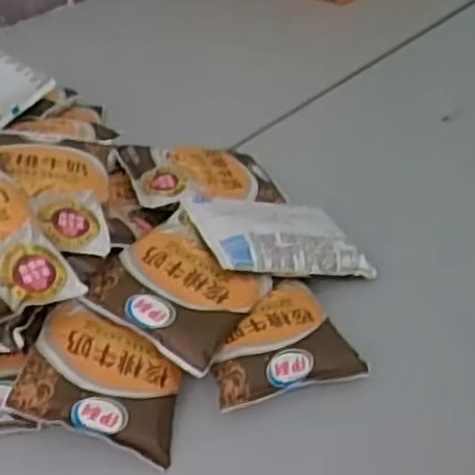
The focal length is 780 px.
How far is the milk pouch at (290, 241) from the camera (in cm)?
57.1
